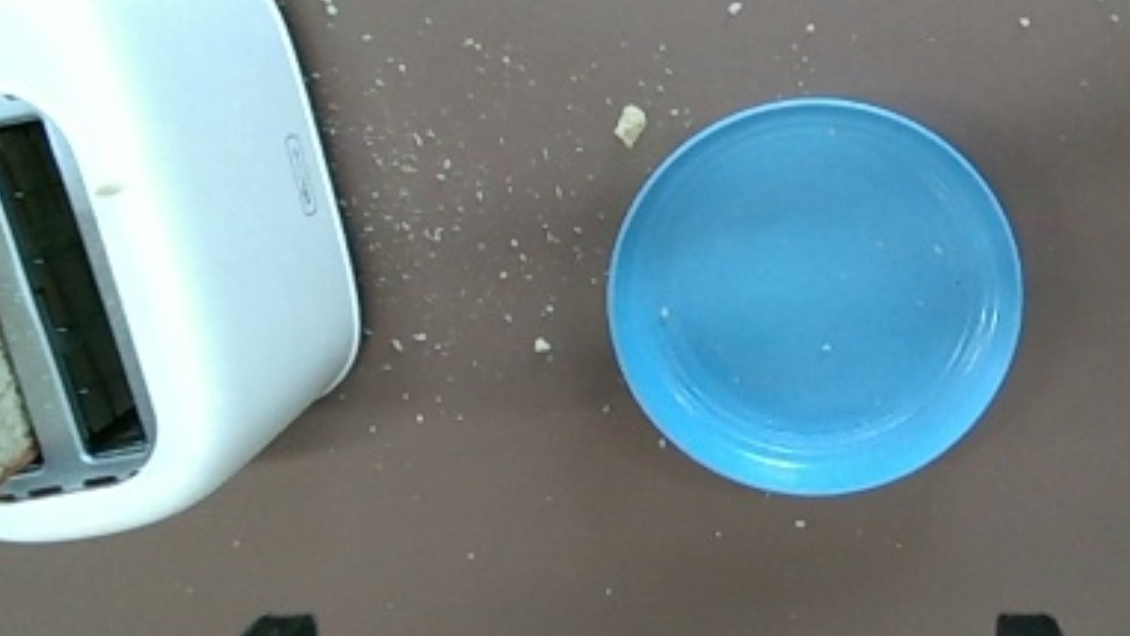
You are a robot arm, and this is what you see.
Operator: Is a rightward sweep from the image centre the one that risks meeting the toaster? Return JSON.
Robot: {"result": "no"}
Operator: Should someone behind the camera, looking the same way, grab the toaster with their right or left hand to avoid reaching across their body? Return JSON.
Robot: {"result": "left"}
